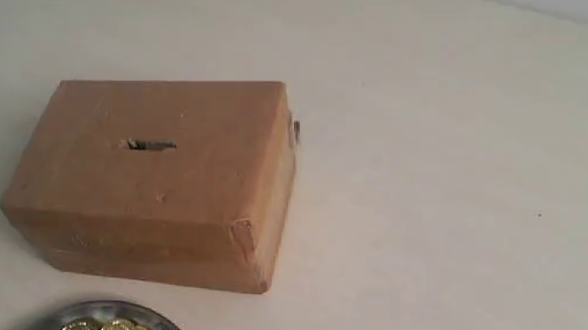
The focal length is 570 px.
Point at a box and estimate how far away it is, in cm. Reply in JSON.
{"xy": [167, 184], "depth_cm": 39.4}
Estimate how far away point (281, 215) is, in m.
0.463
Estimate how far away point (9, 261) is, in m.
0.524
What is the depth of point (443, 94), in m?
0.518
